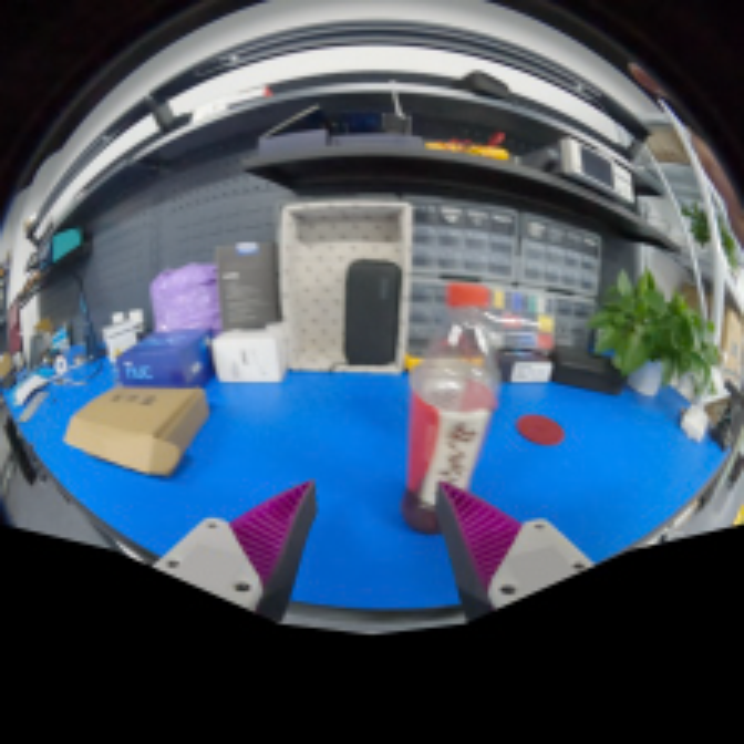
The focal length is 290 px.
**Question:** the dark panel how wide
[cm]
**Answer:** 9.8

**Question:** How far back from the lens is the flat cardboard box in cm?
**Answer:** 28.0

**Question:** Depth check: which is nearer the camera, the blue table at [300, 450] or the dark panel?
**Answer:** blue table

**Question:** Which one is more distant from the lens: the small red disc or the white bin?
**Answer:** white bin

**Question:** How far off is the small red disc at [546, 426] from the white bin at [244, 350] in cm?
**Answer:** 57.5

